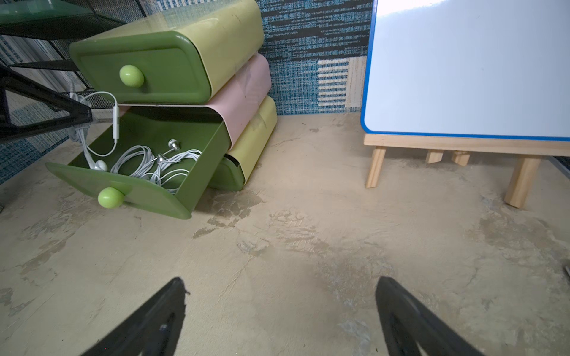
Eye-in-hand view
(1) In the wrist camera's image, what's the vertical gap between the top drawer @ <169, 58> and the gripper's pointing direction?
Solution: 98 mm up
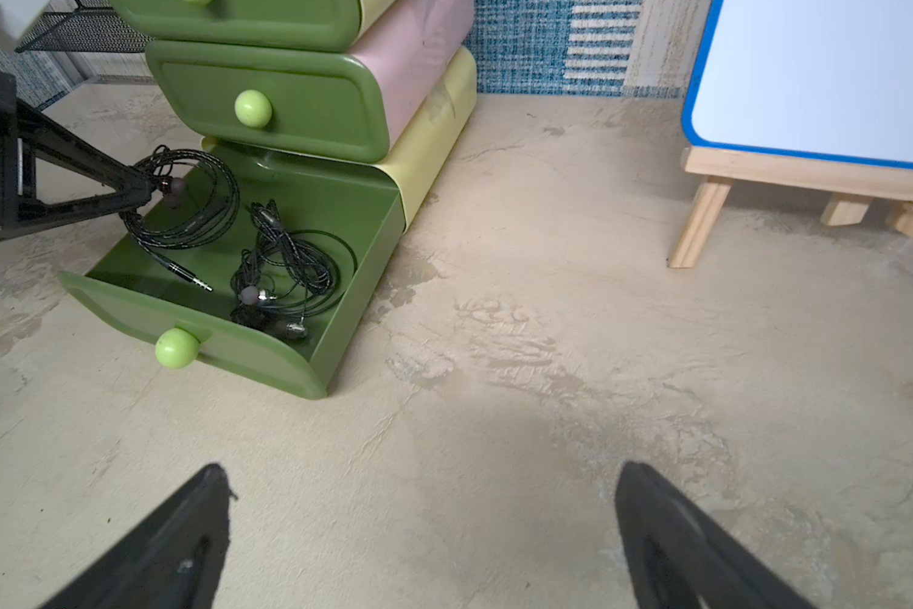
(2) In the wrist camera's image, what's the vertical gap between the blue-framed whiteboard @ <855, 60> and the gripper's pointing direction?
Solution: 78 mm up
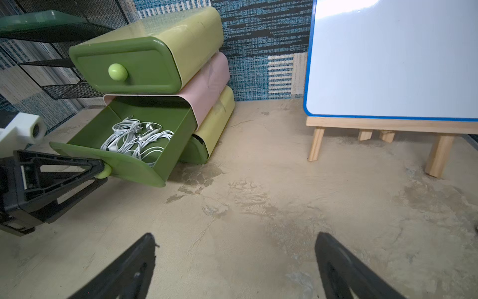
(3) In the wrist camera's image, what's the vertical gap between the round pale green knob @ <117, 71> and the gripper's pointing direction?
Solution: 72 mm up
